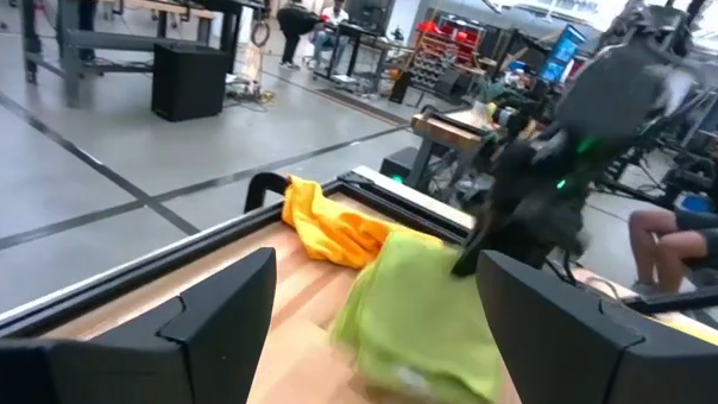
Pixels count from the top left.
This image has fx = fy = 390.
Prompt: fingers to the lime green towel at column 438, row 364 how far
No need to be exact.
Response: approx. 11 inches

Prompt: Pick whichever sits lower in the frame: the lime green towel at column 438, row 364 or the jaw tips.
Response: the lime green towel at column 438, row 364

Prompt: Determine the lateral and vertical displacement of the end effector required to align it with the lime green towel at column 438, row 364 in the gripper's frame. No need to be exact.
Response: 3 inches to the right, then 8 inches down

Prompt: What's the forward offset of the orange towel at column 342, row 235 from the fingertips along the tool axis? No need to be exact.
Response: approx. 16 inches

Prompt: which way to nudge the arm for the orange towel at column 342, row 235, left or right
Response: left

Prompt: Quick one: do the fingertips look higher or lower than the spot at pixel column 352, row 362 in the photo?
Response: higher

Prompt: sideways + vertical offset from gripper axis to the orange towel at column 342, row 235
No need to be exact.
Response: 1 inch to the left, then 7 inches down

